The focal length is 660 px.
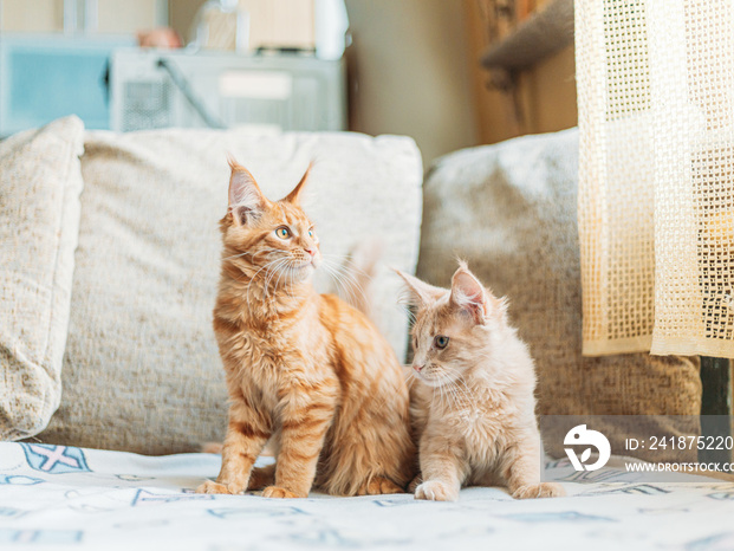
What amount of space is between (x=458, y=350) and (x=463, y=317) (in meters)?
0.05

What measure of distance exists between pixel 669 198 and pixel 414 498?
63 cm

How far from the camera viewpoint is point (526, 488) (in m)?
0.99

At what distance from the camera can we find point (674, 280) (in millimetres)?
1080

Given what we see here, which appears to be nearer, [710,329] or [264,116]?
[710,329]

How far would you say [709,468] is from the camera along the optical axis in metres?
1.15

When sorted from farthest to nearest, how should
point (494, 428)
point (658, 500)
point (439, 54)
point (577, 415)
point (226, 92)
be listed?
point (226, 92)
point (439, 54)
point (577, 415)
point (494, 428)
point (658, 500)

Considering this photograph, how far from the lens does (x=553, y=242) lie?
133 centimetres

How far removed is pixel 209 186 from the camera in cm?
144

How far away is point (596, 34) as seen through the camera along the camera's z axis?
3.90 ft

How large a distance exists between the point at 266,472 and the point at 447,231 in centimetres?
66

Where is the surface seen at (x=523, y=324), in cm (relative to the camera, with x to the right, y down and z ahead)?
(31, 10, 133)

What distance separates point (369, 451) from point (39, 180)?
830 millimetres

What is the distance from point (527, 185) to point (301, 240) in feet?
1.85

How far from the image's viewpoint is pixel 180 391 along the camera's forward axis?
1.32 m

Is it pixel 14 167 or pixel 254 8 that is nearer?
pixel 14 167

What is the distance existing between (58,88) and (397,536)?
10.5 ft

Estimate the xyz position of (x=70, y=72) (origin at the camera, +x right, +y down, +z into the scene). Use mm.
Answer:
(-1486, -1015, 3265)

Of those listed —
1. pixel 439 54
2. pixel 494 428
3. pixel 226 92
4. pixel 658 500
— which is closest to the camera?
pixel 658 500

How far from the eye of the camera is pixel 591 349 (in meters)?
1.21

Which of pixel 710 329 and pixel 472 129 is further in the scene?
pixel 472 129

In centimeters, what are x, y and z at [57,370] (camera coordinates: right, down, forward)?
(-58, 18, 122)

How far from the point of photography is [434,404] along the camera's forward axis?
43.5 inches
